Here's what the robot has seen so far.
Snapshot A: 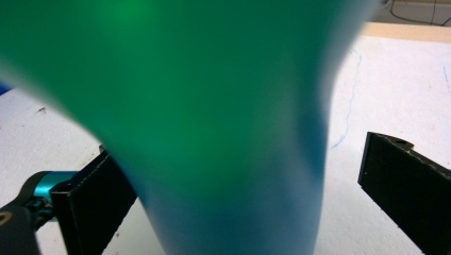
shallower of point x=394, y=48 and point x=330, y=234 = Point x=330, y=234.
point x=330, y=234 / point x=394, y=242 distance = 3 cm.
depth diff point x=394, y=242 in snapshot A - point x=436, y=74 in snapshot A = -9 cm.
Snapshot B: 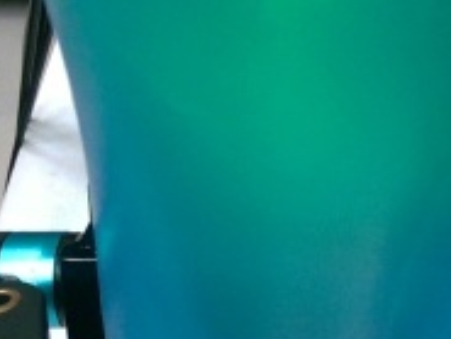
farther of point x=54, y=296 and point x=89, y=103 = Point x=54, y=296.
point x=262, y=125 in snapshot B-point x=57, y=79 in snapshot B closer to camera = Point x=262, y=125 in snapshot B.
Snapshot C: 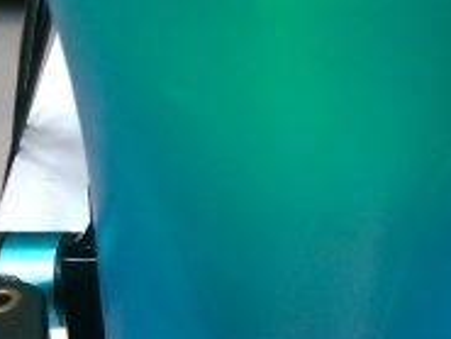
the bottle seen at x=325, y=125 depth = 5 cm.
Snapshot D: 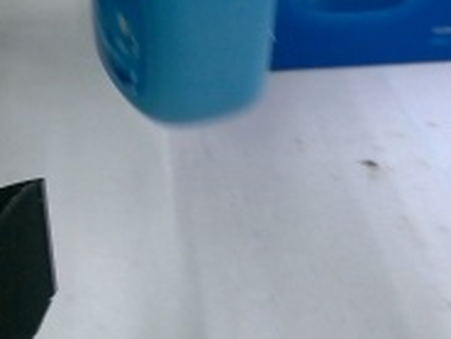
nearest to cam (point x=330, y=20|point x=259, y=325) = Point x=259, y=325.
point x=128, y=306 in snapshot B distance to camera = 7 cm.
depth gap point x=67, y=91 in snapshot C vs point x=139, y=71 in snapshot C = 32 cm.
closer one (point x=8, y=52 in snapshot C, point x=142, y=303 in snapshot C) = Point x=142, y=303 in snapshot C.
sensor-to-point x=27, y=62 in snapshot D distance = 34 cm.
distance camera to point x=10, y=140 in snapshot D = 30 cm.
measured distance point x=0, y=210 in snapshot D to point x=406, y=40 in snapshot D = 33 cm.
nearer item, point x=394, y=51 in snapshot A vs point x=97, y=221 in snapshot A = Point x=97, y=221 in snapshot A.
